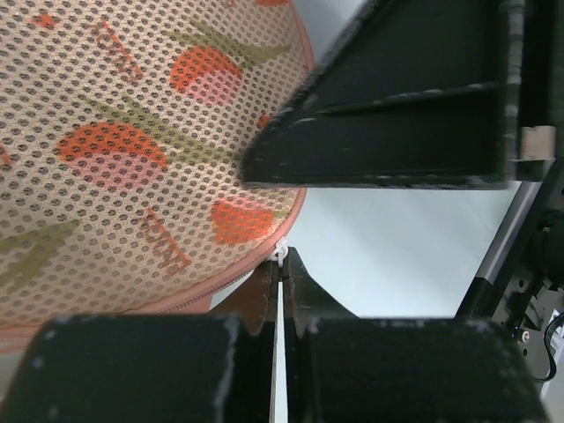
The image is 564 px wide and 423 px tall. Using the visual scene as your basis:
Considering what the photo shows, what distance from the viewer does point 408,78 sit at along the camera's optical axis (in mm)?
95

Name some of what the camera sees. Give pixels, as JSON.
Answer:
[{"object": "mesh", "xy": [115, 159]}]

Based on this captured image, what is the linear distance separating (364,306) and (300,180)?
5.32 inches

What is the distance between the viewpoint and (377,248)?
0.221 metres

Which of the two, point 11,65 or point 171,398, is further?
point 11,65

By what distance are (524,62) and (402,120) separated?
0.098ft

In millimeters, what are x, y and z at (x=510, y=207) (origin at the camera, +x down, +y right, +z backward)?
(-4, 193, -288)

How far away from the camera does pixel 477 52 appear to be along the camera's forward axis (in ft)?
0.281

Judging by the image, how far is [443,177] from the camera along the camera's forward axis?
0.293ft

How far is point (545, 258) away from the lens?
0.275 m

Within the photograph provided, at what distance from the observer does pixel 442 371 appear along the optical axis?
0.098ft

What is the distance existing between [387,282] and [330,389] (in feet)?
0.680

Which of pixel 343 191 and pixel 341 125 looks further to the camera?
pixel 343 191

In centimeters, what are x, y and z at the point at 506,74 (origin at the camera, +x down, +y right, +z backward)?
(-3.3, 5.4, -8.2)

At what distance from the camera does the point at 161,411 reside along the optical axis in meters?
0.028

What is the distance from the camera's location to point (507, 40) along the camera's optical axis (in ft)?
0.266

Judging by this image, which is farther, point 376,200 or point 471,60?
point 376,200
